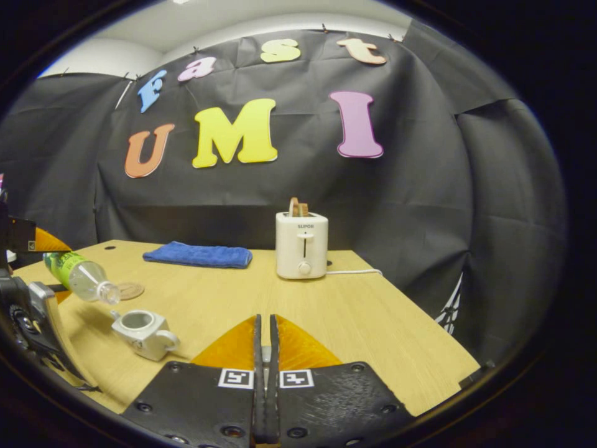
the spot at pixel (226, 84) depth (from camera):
636 mm
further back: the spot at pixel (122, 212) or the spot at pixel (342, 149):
The spot at pixel (122, 212)
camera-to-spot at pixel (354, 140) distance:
590 mm
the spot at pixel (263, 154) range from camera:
651 mm
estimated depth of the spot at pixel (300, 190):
653 mm
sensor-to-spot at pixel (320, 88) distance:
598 mm
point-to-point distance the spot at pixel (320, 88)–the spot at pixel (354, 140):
299 mm
